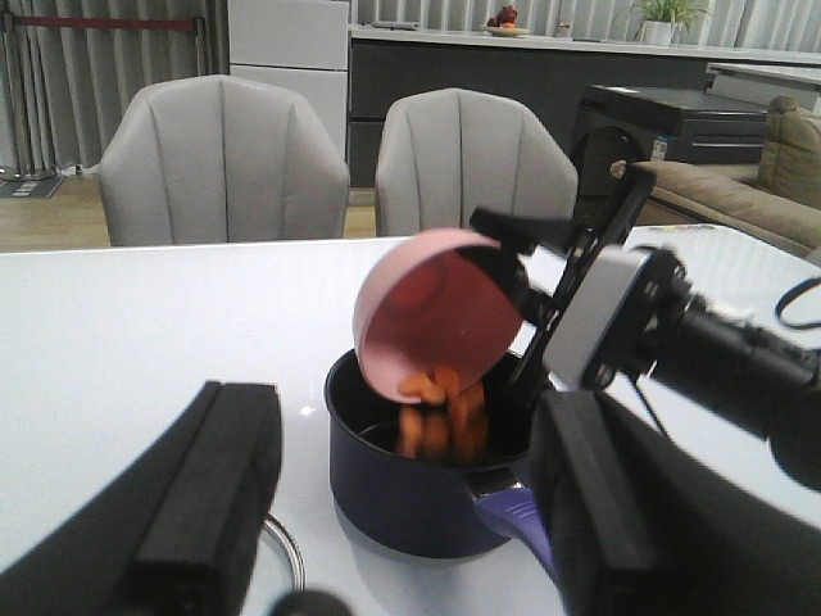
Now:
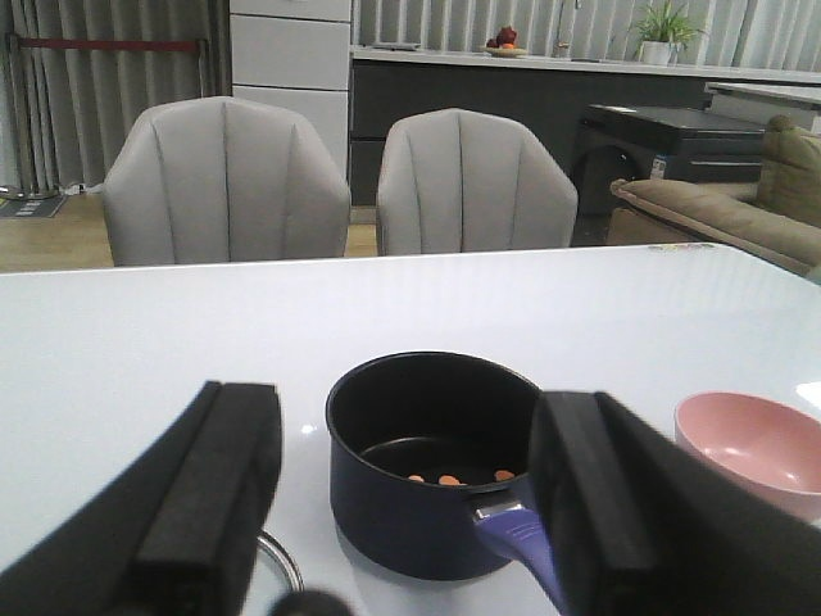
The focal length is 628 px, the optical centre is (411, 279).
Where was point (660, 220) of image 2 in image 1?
[660, 201]
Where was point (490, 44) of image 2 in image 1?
[491, 23]
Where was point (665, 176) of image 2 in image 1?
[665, 157]
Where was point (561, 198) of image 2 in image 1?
[561, 179]
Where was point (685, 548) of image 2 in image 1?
on the gripper
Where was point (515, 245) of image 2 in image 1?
hidden
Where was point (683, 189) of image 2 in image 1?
[684, 171]
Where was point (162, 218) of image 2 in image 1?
[159, 199]
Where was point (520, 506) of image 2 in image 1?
[519, 484]
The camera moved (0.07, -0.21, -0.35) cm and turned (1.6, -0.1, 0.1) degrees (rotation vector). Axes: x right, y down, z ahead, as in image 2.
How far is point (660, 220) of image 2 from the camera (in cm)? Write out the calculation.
Match in image 1: (660, 201)
Lens distortion: small
Corrected for the turn = (660, 201) rotated by (-1.6, 0.1, -0.1) degrees = (660, 218)
Shift in y = 218 - 220 = -2 px, too small to triangulate
Depth by eye ≈ 176.7 cm
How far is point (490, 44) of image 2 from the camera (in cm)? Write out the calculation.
Match in image 1: (491, 23)
Lens distortion: small
Corrected for the turn = (491, 23) rotated by (-1.6, 0.1, -0.1) degrees = (491, 43)
Shift in x = 491 - 490 = 1 px, too small to triangulate
Depth by eye ≈ 338.7 cm
